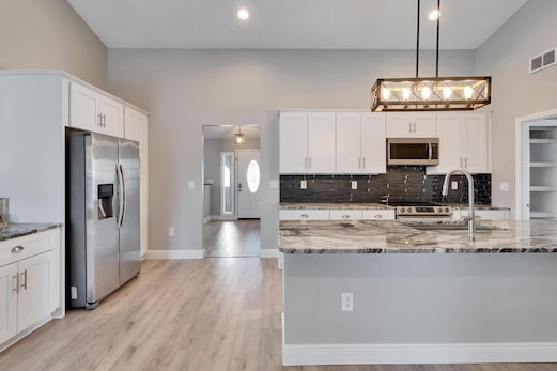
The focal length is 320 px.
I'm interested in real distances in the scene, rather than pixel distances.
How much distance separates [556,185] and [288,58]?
4.33m

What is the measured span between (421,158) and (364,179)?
2.89 feet

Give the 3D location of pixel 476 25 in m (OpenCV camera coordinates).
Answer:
(2.76, -2.23, 4.29)

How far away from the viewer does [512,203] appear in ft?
13.7

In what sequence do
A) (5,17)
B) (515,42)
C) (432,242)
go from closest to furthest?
(432,242), (5,17), (515,42)

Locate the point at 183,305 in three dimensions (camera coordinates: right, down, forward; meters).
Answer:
(-0.96, 1.21, 3.31)

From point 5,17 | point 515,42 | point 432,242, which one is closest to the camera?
point 432,242

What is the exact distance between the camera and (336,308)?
2.26 m

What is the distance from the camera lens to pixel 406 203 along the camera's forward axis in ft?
15.4

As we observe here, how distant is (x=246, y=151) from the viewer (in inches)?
356

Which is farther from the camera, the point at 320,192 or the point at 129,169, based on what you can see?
the point at 320,192

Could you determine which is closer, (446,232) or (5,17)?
(446,232)

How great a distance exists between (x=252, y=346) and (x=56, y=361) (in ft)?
4.58

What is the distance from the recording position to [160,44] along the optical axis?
478 centimetres

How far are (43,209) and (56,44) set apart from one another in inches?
83.4

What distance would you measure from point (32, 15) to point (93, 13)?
860 mm

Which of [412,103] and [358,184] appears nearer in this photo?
[412,103]

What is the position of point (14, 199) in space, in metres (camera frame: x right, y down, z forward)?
(-2.46, 0.12, 3.03)

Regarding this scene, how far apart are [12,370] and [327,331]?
2.18 metres

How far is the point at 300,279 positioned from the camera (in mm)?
2245

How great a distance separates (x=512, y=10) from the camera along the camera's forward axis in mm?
3943

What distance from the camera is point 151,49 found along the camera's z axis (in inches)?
192

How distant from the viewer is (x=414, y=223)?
110 inches
